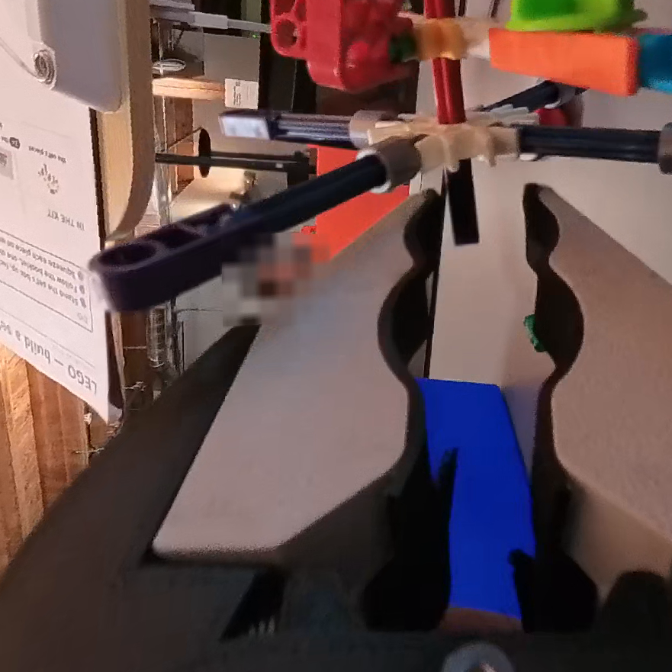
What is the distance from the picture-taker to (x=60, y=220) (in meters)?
0.30

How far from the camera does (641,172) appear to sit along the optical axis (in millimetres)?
150

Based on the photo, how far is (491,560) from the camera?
0.21 metres

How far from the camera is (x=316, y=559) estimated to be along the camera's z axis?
70mm

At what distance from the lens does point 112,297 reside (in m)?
0.09

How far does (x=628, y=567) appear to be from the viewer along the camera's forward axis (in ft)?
0.21

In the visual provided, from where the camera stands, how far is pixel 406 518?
3.01 inches

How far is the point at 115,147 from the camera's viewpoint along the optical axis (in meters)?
0.26

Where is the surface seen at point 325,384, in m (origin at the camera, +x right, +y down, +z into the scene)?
(0.000, 0.006, 0.086)

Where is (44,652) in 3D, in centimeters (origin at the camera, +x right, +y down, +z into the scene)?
(-2.4, 2.7, 6.7)

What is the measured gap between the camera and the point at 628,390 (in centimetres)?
7.6

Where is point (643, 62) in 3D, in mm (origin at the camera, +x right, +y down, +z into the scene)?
(33, -29, 57)
